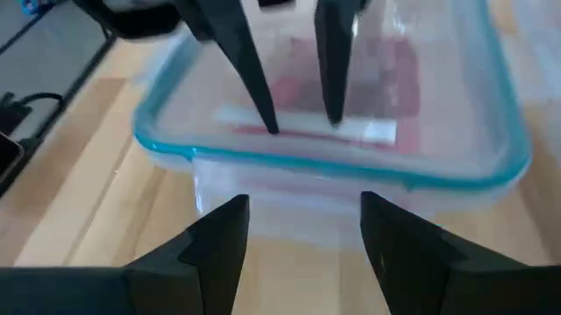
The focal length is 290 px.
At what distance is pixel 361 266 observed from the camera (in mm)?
163

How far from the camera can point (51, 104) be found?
11.53 inches

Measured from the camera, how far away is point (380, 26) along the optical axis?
0.282 m

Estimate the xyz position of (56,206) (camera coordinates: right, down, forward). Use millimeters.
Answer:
(-171, 37, 218)

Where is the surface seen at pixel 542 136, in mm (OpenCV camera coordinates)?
(184, -15, 196)

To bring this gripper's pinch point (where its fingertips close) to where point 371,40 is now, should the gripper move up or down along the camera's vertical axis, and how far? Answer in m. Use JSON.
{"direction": "up", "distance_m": 0.131}

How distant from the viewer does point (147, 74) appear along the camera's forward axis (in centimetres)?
30.7

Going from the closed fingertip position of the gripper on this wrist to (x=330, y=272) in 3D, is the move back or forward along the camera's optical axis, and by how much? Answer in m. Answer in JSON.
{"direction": "forward", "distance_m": 0.054}

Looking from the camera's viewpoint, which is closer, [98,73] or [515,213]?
[515,213]

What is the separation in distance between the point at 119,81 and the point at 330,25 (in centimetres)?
25.5

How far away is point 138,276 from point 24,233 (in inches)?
9.57

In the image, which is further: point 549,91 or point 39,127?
point 39,127

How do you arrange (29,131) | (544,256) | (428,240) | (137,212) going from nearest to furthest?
(428,240) < (544,256) < (137,212) < (29,131)

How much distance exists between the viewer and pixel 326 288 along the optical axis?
158 mm

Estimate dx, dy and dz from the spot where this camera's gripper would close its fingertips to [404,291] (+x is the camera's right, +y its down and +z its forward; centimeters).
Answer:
(2.3, 1.7, -3.4)

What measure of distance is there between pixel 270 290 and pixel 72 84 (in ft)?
1.032

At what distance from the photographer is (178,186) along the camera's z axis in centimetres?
21.3

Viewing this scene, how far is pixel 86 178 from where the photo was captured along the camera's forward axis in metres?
0.231

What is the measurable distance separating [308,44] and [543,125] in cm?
20.4

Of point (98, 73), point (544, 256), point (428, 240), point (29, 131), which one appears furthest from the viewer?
point (98, 73)

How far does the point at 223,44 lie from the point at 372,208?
109 millimetres

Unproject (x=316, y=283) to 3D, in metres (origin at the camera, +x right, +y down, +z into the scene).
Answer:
(0.022, 0.071, 0.161)

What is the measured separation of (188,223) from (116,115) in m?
0.150

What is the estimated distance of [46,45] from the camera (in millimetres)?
382

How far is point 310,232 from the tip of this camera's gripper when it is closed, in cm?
7.5

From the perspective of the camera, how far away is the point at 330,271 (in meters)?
0.163

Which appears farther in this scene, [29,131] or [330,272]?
[29,131]
